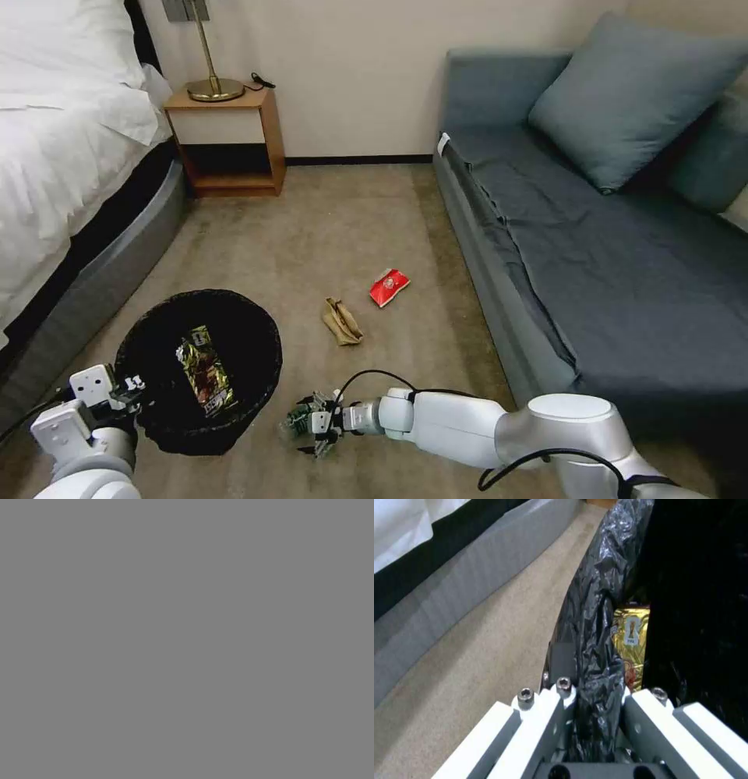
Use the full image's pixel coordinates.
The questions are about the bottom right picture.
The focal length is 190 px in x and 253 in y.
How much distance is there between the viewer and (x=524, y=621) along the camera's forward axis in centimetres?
66.7

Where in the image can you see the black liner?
(595, 654)

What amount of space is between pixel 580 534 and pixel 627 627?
85.6cm

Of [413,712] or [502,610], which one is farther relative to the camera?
[502,610]

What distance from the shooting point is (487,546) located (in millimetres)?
623

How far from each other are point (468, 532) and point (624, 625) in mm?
506

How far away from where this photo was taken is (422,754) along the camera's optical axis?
43.8 centimetres

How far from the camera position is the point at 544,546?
875mm

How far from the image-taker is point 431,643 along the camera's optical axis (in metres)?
0.58

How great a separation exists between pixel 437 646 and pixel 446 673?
0.295ft

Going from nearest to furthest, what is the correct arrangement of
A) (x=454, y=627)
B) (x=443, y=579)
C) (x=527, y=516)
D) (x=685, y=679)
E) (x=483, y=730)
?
(x=483, y=730) → (x=685, y=679) → (x=443, y=579) → (x=454, y=627) → (x=527, y=516)

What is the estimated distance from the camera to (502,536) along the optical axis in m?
0.66

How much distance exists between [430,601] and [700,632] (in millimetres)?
612

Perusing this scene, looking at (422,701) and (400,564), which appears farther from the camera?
(422,701)

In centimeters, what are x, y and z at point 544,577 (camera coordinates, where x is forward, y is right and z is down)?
(80.1, -7.0, -19.3)

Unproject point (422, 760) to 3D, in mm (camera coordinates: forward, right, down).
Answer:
(431, -320, 211)

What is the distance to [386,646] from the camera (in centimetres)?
46.1

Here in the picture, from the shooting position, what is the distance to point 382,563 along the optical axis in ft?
1.11
